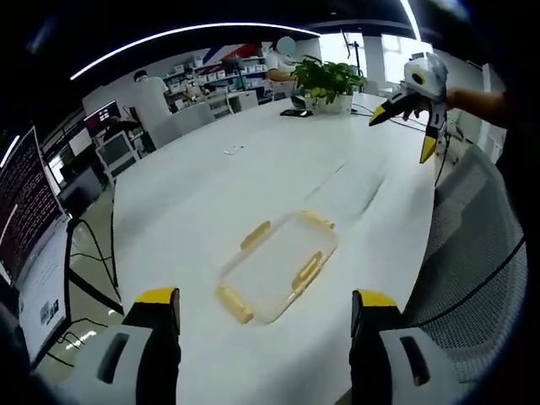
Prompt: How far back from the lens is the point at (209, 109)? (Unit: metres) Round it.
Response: Its depth is about 1.04 metres.

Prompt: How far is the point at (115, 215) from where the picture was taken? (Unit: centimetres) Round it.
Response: 44 centimetres from the camera.

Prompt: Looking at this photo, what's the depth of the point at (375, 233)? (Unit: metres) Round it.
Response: About 0.25 metres.

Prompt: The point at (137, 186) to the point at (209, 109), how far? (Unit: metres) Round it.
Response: approx 0.77 metres

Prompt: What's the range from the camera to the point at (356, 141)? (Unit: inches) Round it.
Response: Roughly 20 inches from the viewpoint.

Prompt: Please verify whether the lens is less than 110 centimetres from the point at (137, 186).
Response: yes

